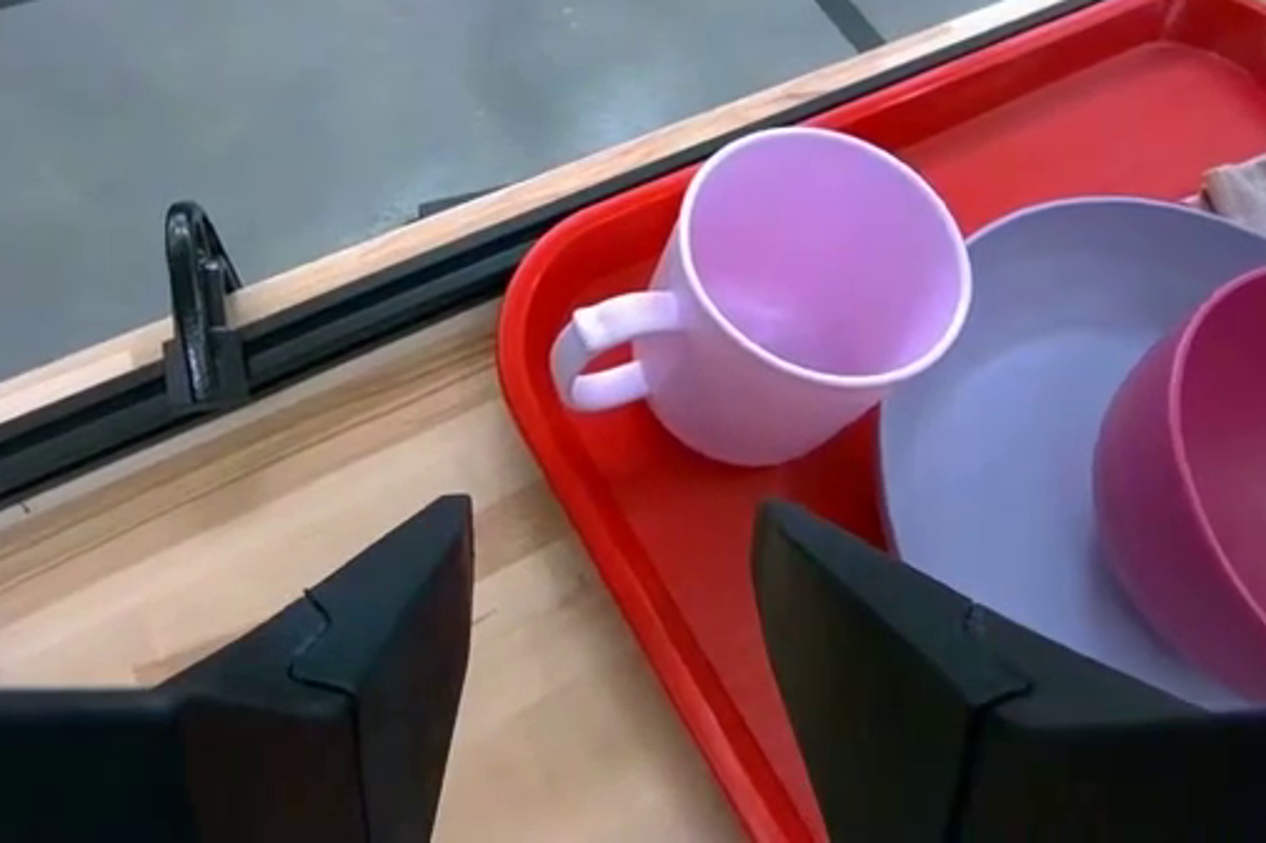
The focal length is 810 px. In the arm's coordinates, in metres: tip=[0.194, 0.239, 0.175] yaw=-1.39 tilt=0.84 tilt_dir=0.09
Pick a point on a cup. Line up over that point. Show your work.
Cup: at (811, 293)
Going straight down, the gripper lands at: (530, 711)
Offset right in the picture ≈ 0.101 m
Offset up in the picture ≈ 0.141 m
Picture right, in the arm's axes = (cos(yaw), sin(yaw)) = (cos(-1.39), sin(-1.39)) = (0.180, -0.984)
Picture up, in the arm's axes = (-sin(yaw), cos(yaw)) = (0.984, 0.180)
Move = offset right · picture right + offset up · picture up = 0.101 · (0.180, -0.984) + 0.141 · (0.984, 0.180) = (0.157, -0.074) m
Goal = tip + move = (0.194, 0.239) + (0.157, -0.074) = (0.351, 0.165) m
Distance to move = √(0.157² + (-0.074)²) = 0.174 m
Lined up to begin with (within 0.02 m)? 0.174 ≥ 0.02, so no
